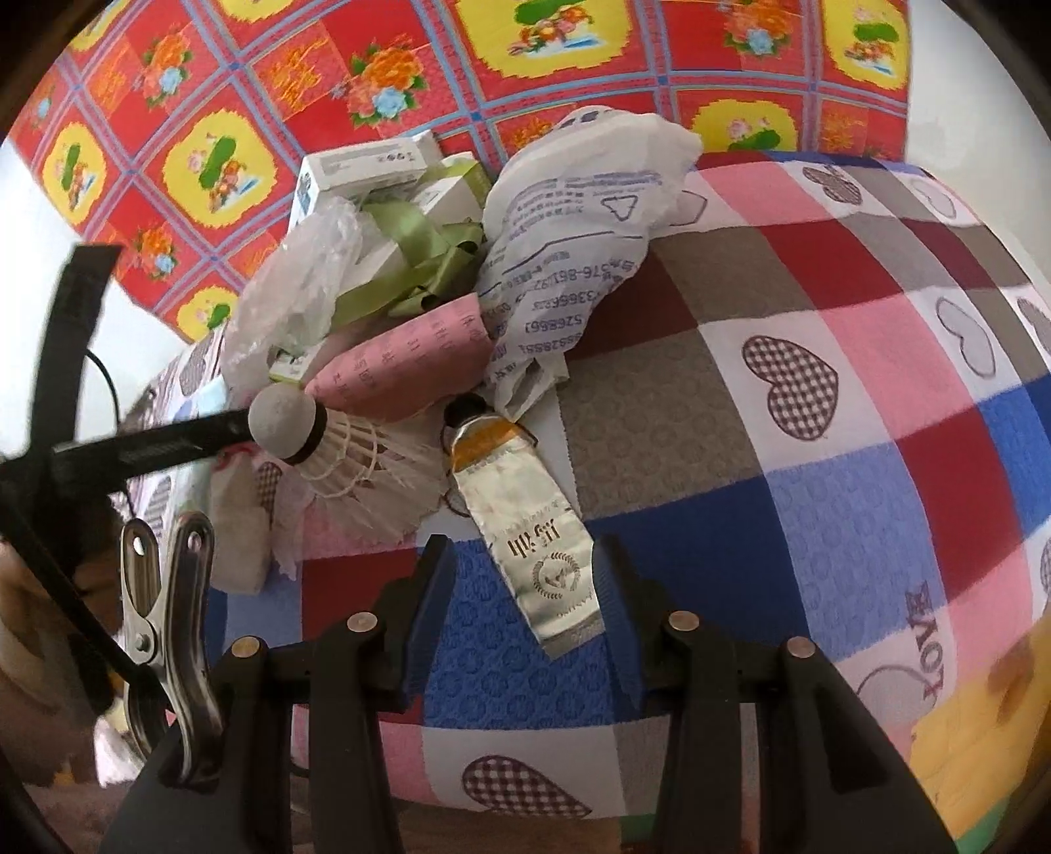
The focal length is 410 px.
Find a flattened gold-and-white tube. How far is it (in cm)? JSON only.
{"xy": [526, 526], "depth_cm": 15.8}
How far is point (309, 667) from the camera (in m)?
0.064
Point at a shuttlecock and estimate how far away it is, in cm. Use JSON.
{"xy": [349, 460], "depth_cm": 14.2}
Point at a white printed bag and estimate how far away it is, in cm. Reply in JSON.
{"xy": [579, 250], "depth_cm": 13.8}
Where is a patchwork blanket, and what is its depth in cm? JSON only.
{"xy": [822, 460], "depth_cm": 13.3}
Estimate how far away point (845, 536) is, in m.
0.117
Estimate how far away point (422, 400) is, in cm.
16.7
